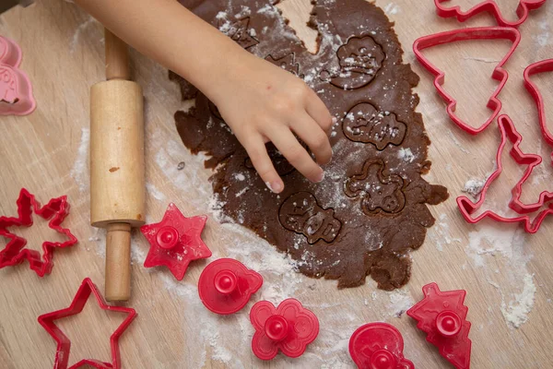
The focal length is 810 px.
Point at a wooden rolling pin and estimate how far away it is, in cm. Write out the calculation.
Position in the image: (116, 164)
Opposite edges: (116, 37), (118, 299)
Span in the image = √((118 − 116)² + (299 − 37)²) = 262 px
Real span ≈ 20.9 cm
Depth = focal length × real span / span in the image = 810 × 20.9 / 262 = 64.6 cm
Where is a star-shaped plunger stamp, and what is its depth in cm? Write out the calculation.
Position in the image: (175, 241)
Opposite edges: (151, 267), (200, 215)
Span in the image = √((200 − 151)² + (267 − 215)²) = 71 px
Real span ≈ 5.7 cm
Depth = focal length × real span / span in the image = 810 × 5.7 / 71 = 65.0 cm
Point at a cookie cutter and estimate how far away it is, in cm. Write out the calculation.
Position in the image: (516, 190)
Opposite edges: (506, 222), (510, 118)
Span in the image = √((510 − 506)² + (222 − 118)²) = 104 px
Real span ≈ 8.2 cm
Depth = focal length × real span / span in the image = 810 × 8.2 / 104 = 63.9 cm
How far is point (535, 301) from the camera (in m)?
0.619
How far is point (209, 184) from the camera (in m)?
0.667
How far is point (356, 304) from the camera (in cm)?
63.4
